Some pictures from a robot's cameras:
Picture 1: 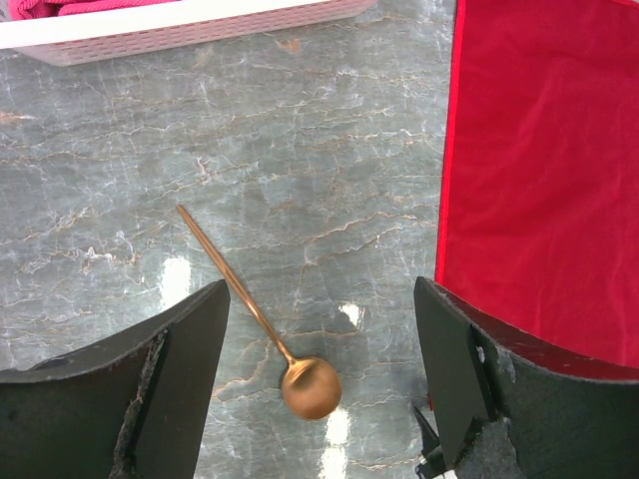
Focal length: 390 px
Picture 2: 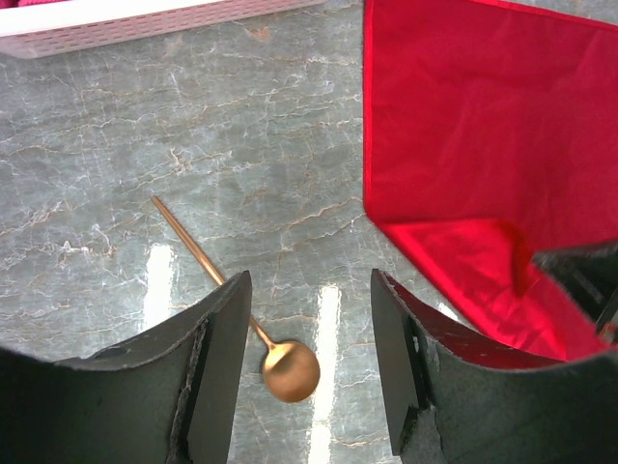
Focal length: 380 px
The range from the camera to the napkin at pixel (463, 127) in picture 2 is 39.5 cm.
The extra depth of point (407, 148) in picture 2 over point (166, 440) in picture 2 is 31.0 cm.
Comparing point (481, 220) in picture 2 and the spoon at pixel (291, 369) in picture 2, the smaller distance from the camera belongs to the spoon at pixel (291, 369) in picture 2.
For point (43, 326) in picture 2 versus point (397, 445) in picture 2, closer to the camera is point (397, 445) in picture 2.
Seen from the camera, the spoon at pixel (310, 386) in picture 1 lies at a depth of 32.2 cm.
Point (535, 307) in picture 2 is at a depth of 40.9 cm.
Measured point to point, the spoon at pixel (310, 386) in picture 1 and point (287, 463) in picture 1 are 7.6 cm apart.
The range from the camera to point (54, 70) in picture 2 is 29.9 cm.
